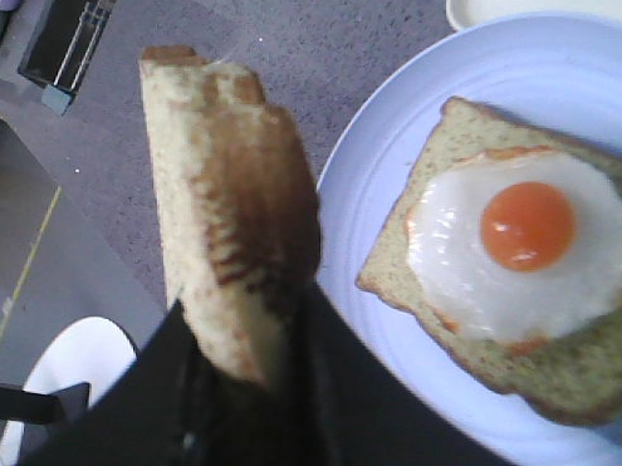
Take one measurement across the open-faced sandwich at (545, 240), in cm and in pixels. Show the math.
Physical size ≈ 10.5 cm
Opposite edges: (478, 378), (593, 146)
Size in pixels = √((593 - 478)² + (378 - 146)²) = 259 px
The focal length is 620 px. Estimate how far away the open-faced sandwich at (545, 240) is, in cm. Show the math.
Distance = focal length · physical size / size in pixels = 620 · 10.5 / 259 = 25.1 cm
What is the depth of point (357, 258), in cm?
35.0
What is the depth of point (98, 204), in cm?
69.5
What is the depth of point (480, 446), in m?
0.062
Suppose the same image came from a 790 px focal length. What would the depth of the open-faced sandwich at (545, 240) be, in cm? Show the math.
Distance = focal length · physical size / size in pixels = 790 · 10.5 / 259 = 32.0 cm
